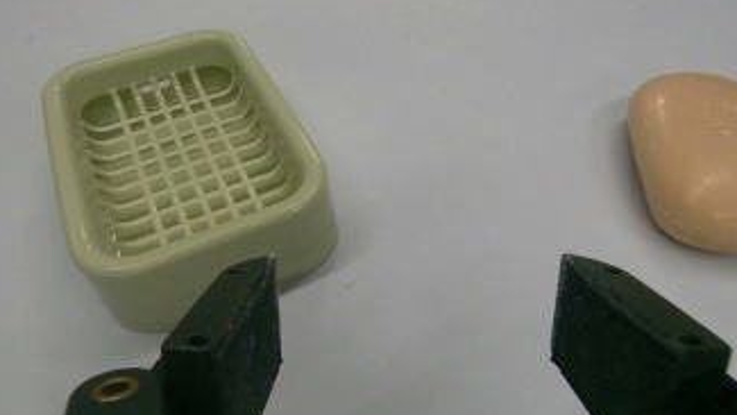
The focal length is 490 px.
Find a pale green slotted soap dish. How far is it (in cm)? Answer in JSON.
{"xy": [193, 184], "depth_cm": 18.4}
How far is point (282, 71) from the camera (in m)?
0.253
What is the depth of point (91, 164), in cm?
18.6
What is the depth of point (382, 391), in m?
0.154
